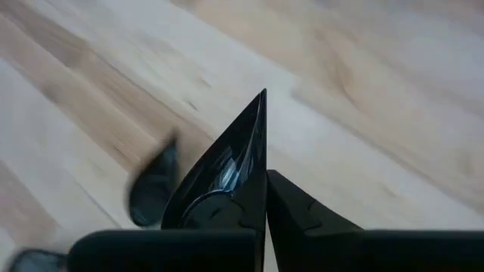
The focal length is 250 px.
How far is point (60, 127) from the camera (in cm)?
26.5
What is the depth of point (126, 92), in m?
0.26
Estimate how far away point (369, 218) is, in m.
0.20
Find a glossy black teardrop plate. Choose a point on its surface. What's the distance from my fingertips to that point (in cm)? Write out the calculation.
Where the fingertips would meet: pixel (265, 178), depth ≈ 10.9 cm
Glossy black teardrop plate: pixel (152, 190), depth ≈ 22.3 cm
Forward = object depth − fingertip depth = 22.3 − 10.9 = 11.4 cm
Right of the fingertips ≈ -9.3 cm
Down from the fingertips ≈ 3.0 cm
Total distance = √(forward² + right² + down²) = √(11.4² + (-9.3)² + 3.0²) = 15.0 cm
